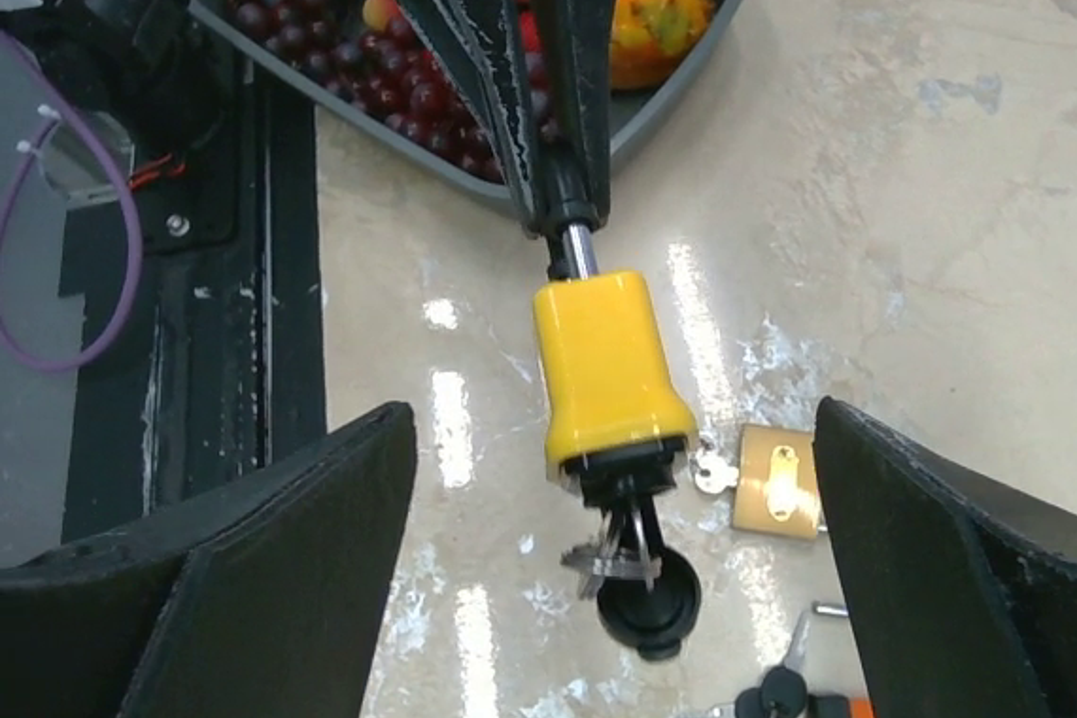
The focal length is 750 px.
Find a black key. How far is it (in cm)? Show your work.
Position in the image: (783, 688)
Opposite edges: (768, 709), (800, 677)
Apparent size = √((800 - 768)² + (709 - 677)²) = 45 px
Physical size ≈ 2.2 cm
Distance from the camera = focal length · physical size / apparent size = 750 · 2.2 / 45 = 36.7 cm
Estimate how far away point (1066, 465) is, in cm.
40.2
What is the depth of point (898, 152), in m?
0.481
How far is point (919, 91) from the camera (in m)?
0.497
